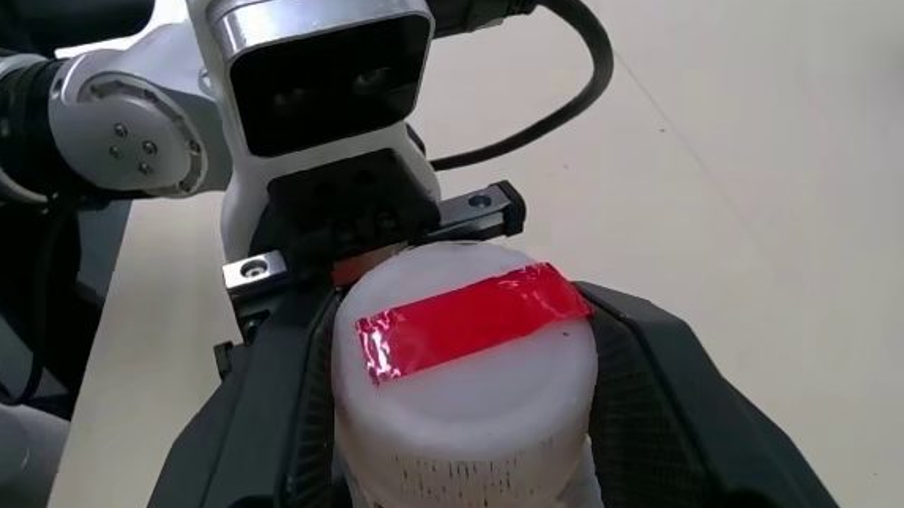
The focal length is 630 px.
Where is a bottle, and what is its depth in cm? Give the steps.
Position in the image: (464, 344)
Endpoints: (341, 452), (585, 424)
Size in pixels = √((585 - 341)² + (452 - 424)²) = 246 px
Real size ≈ 3.3 cm
Distance from the camera = focal length · real size / size in pixels = 630 · 3.3 / 246 = 8.5 cm
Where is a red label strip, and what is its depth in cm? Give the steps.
Position in the image: (407, 339)
Endpoints: (364, 353), (571, 285)
Size in pixels = √((571 - 364)² + (353 - 285)²) = 218 px
Real size ≈ 3.0 cm
Distance from the camera = focal length · real size / size in pixels = 630 · 3.0 / 218 = 8.7 cm
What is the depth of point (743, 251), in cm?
37.3
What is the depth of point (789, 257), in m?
0.368
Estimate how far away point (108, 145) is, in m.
0.244
